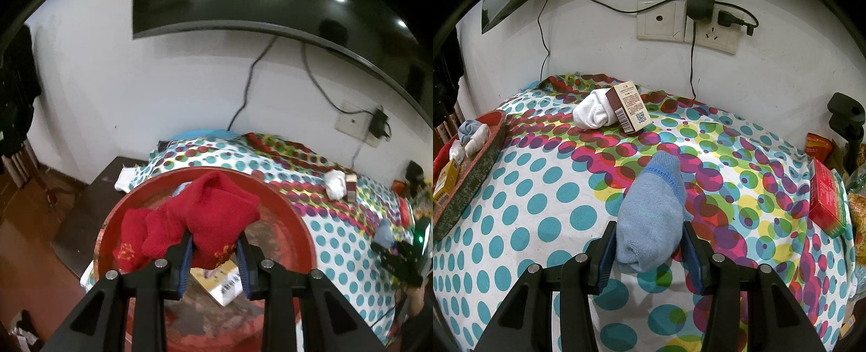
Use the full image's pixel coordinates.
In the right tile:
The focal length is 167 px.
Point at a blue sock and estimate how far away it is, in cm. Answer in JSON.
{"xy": [652, 214], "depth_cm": 7.9}
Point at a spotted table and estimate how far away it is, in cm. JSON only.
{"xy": [541, 195], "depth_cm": 14.2}
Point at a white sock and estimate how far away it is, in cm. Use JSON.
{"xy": [592, 111], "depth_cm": 18.9}
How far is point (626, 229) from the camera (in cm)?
7.7
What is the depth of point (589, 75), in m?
0.291
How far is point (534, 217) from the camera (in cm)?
12.7
